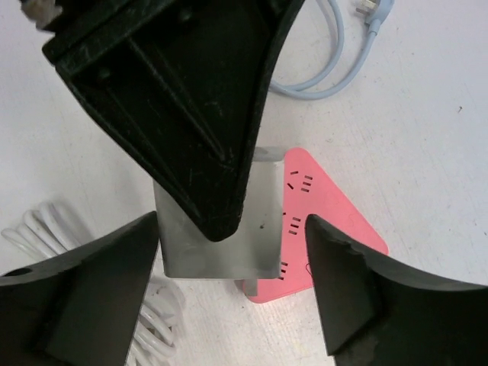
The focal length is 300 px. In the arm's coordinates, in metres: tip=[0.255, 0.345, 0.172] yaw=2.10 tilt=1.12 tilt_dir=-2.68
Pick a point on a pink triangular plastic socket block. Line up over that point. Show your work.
Pink triangular plastic socket block: at (310, 192)
Going straight down, the gripper lands at: (231, 220)
Error right in the image ≈ 0.086 m
Error up in the image ≈ 0.041 m
Image right, in the arm's axes = (cos(yaw), sin(yaw)) = (cos(2.10), sin(2.10)) = (-0.505, 0.863)
Image up, in the arm's axes = (-sin(yaw), cos(yaw)) = (-0.863, -0.505)
Move = error right · image right + error up · image up = 0.086 · (-0.505, 0.863) + 0.041 · (-0.863, -0.505) = (-0.079, 0.054) m
New position = tip + move = (0.255, 0.345) + (-0.079, 0.054) = (0.176, 0.399) m
Length of the move = √((-0.079)² + 0.054²) = 0.096 m
Lined up before the move (within 0.02 m)? 0.096 ≥ 0.02, so no
